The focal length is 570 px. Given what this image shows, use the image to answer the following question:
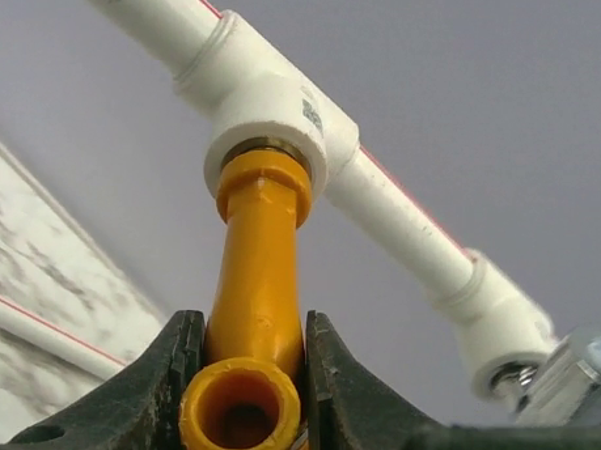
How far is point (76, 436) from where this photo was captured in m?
0.07

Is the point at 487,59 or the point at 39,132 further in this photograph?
the point at 39,132

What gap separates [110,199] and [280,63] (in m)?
0.54

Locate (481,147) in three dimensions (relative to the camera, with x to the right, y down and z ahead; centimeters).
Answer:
(17.8, -7.7, 57.3)

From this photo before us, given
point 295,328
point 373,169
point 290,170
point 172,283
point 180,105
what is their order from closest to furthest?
point 295,328 → point 290,170 → point 373,169 → point 180,105 → point 172,283

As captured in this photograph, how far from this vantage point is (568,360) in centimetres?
19.7

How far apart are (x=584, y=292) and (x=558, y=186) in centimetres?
12.1

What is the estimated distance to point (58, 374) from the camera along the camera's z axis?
52.3 centimetres

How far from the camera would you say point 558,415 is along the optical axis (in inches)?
7.91

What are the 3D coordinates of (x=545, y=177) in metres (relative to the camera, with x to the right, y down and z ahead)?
(0.241, -0.047, 0.572)

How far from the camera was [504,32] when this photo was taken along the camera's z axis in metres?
0.54

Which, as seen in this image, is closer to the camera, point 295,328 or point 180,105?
point 295,328

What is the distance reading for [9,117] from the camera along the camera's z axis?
0.66 meters

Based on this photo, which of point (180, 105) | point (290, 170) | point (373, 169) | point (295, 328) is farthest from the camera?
point (180, 105)

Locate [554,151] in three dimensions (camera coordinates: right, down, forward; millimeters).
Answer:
(246, -71, 562)

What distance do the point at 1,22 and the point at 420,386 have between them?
2.096 ft

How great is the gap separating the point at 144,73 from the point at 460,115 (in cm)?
33.3

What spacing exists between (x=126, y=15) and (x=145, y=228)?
53.1cm

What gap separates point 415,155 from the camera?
58.5 cm

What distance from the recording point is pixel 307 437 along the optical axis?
104 millimetres

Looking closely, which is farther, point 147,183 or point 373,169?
point 147,183

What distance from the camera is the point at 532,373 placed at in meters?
0.23

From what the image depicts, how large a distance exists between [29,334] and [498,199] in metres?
0.48
